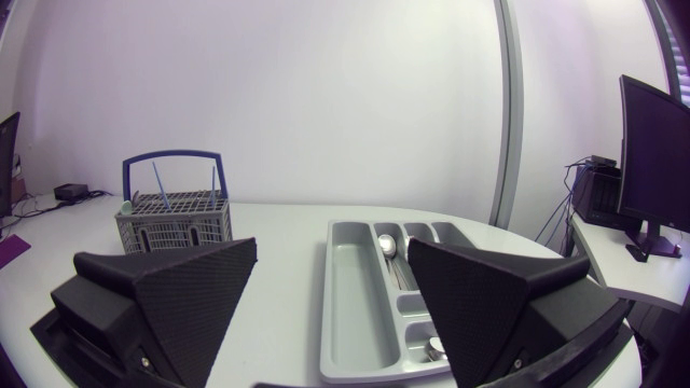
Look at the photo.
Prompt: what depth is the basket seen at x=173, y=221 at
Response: Its depth is about 33.3 centimetres.

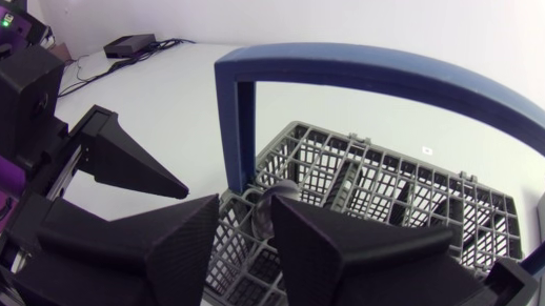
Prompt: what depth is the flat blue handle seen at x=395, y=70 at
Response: Its depth is about 5.8 centimetres.

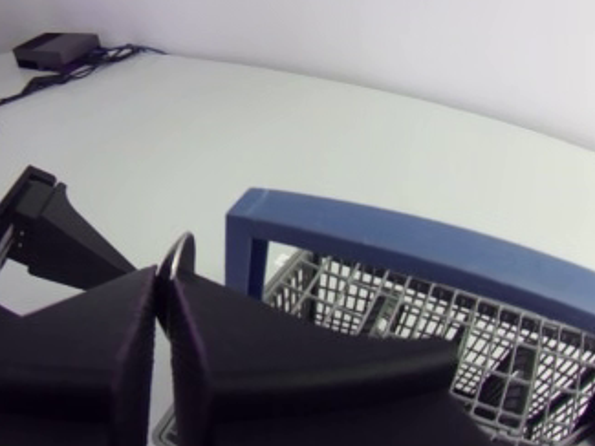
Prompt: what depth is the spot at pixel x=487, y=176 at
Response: Its depth is about 47.7 centimetres.

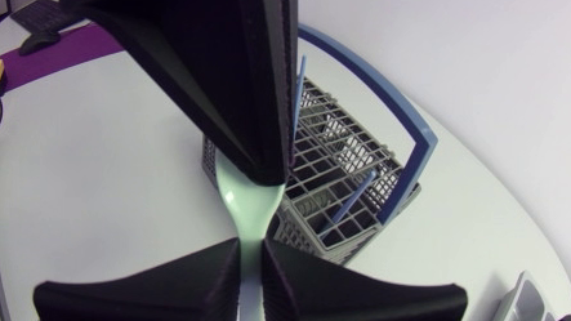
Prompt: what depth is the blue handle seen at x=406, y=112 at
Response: Its depth is about 19.3 centimetres.

